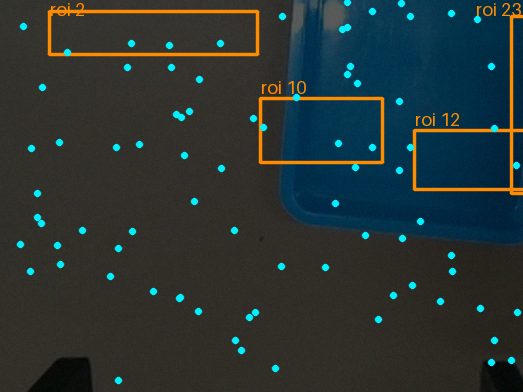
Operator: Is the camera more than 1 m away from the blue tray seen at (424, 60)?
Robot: No.
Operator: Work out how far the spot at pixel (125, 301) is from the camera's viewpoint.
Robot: The picture puts the spot at pixel (125, 301) at a depth of 0.738 m.
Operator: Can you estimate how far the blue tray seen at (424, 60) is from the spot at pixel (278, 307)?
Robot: The Euclidean distance from the spot at pixel (278, 307) to the blue tray seen at (424, 60) measures 0.299 m.
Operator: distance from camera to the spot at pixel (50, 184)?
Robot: Relative to the camera, the spot at pixel (50, 184) sits at a depth of 0.725 m.
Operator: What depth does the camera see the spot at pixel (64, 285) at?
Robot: The spot at pixel (64, 285) has a depth from the camera of 0.745 m.
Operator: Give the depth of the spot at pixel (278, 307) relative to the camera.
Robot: Measured from the camera, the spot at pixel (278, 307) is 0.712 m away.
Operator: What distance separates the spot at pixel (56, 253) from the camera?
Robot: From the viewpoint of this photo, the spot at pixel (56, 253) is 0.739 m away.
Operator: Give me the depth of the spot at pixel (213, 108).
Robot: The estimated depth of the spot at pixel (213, 108) from the camera is 0.680 m.
